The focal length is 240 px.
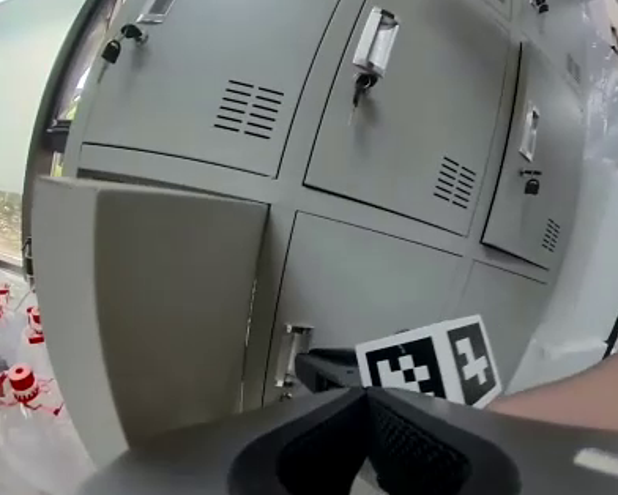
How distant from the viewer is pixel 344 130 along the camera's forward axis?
278 millimetres

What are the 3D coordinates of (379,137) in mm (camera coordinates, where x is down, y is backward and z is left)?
(-142, -283, -84)

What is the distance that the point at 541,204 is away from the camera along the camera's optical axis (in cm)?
31.8

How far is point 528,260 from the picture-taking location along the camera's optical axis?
0.34m

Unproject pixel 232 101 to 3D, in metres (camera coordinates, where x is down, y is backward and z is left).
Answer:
(-0.168, -0.262, 0.093)

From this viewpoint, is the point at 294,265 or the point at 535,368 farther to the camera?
the point at 535,368

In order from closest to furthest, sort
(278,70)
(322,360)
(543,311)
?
(322,360)
(278,70)
(543,311)

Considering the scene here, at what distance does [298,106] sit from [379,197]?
14.9 cm

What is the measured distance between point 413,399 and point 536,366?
595 mm

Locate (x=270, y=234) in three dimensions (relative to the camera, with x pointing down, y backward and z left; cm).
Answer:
(-1.6, -29.2, 4.6)

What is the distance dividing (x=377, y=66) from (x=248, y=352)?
0.41 m

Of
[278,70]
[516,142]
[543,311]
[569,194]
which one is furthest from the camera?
[543,311]

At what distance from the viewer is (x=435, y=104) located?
11.03 inches

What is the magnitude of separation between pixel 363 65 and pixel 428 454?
365 millimetres

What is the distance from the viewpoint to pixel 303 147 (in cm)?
27.8

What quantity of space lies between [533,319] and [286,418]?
611 millimetres

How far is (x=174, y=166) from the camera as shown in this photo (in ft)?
0.88

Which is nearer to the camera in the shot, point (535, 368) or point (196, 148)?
point (196, 148)

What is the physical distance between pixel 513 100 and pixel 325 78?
330mm

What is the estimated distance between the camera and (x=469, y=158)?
0.30m

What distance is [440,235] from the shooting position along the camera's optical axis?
31.3cm

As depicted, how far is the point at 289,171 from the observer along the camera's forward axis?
11.07 inches

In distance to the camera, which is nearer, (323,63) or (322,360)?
(322,360)
